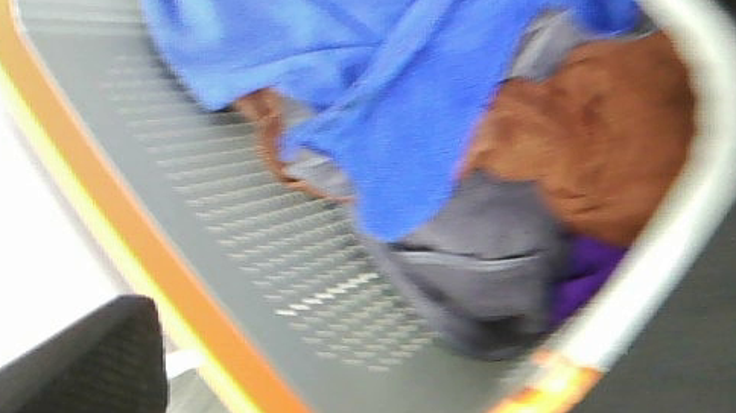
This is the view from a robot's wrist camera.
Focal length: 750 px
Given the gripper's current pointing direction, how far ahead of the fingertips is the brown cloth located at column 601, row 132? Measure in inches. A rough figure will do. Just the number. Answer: 10
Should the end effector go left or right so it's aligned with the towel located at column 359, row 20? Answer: left
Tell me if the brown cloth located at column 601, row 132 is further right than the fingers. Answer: yes
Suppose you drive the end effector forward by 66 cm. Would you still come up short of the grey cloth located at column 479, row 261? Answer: no
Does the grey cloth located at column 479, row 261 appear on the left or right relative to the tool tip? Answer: right
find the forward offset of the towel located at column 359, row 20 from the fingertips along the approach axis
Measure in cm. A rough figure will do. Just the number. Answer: 32
